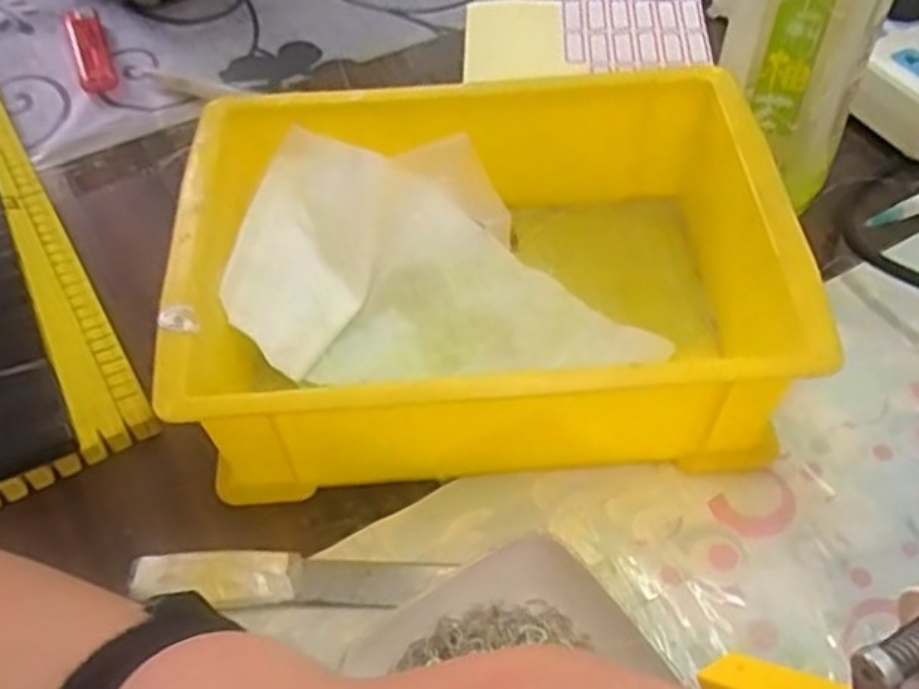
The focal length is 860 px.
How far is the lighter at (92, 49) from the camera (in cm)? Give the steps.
Edge pixels: (80, 9), (107, 100)
Physical size ≈ 5.8 cm
Size in pixels = √((107 - 80)² + (100 - 9)²) = 95 px
Distance from the camera = focal length · physical size / size in pixels = 860 · 5.8 / 95 = 52.5 cm
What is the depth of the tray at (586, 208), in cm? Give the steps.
Edge pixels: (155, 343), (826, 290)
Physical size ≈ 28.9 cm
Size in pixels = √((826 - 155)² + (343 - 290)²) = 673 px
Distance from the camera = focal length · physical size / size in pixels = 860 · 28.9 / 673 = 36.9 cm
